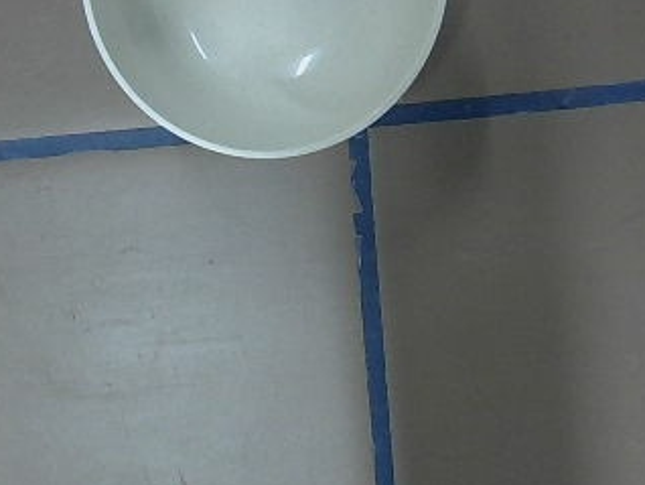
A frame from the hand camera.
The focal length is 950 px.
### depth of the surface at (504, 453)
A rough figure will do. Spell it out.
twenty inches

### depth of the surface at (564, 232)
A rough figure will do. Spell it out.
nineteen inches

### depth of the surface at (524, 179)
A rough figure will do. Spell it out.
nineteen inches

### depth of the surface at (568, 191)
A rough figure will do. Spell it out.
nineteen inches

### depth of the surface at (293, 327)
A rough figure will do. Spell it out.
nineteen inches

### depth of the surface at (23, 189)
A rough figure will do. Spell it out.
nineteen inches

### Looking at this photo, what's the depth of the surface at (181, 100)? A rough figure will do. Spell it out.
seventeen inches

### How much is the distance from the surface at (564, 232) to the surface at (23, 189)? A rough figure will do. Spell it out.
eleven inches

